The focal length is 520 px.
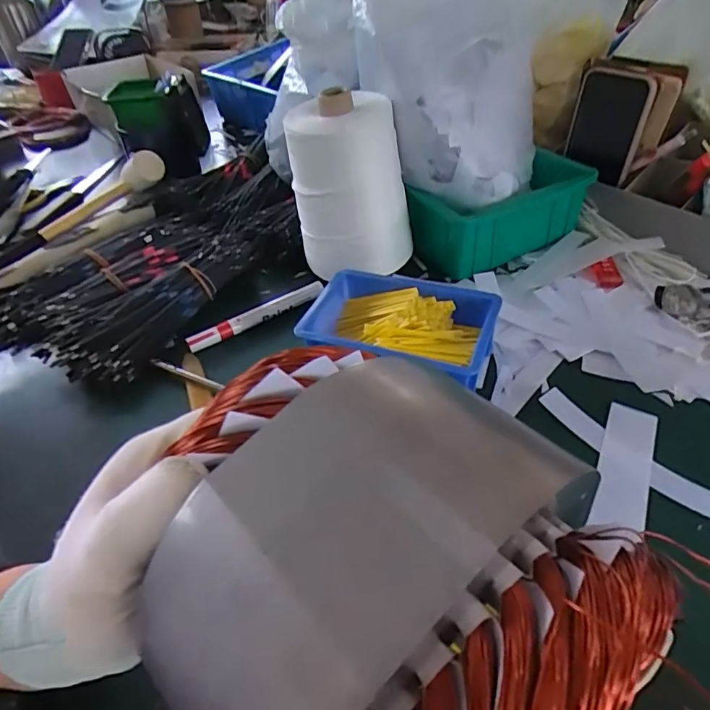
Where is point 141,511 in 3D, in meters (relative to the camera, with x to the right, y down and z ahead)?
(-0.067, 0.049, 0.162)

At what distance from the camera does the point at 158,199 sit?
650 mm

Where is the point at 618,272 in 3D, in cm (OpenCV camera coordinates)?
(25.0, -7.8, 49.3)

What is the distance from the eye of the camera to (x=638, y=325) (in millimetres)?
450

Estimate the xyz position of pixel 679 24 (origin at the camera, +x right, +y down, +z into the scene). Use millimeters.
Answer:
(339, -345, 544)

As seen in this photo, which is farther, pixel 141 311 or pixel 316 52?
pixel 316 52

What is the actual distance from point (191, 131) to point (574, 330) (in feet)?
2.000

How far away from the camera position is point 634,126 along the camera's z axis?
1.680 ft

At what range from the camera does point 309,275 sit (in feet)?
1.791

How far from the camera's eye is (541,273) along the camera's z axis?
50.9 centimetres

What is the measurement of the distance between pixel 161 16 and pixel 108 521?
156.8 centimetres

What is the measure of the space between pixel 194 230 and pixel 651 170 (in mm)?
487

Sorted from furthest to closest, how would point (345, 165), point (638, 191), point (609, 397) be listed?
point (638, 191) > point (345, 165) > point (609, 397)

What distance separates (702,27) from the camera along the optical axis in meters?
0.546

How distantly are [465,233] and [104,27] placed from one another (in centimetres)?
115.7

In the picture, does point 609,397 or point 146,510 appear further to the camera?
point 609,397

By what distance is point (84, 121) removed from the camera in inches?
40.58

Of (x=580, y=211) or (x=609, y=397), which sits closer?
(x=609, y=397)

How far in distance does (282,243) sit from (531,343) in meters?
0.284

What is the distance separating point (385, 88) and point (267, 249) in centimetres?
20.0

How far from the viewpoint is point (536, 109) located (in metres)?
0.625

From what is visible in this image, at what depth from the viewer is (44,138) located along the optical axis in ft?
2.945

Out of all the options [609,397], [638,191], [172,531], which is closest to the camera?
[172,531]
